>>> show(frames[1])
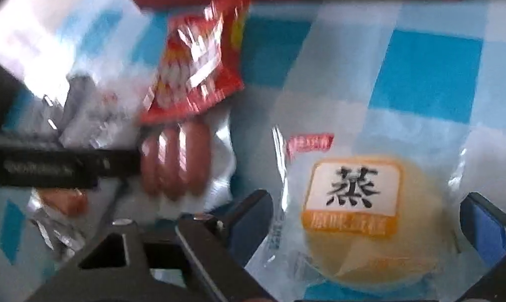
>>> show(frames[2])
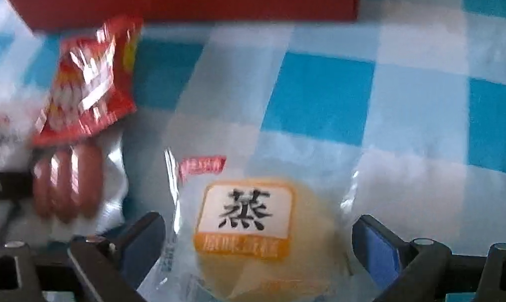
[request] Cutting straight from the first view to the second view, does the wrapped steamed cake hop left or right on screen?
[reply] left
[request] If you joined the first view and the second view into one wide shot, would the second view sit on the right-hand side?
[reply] yes
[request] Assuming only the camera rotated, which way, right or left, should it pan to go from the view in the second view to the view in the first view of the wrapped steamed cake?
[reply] left
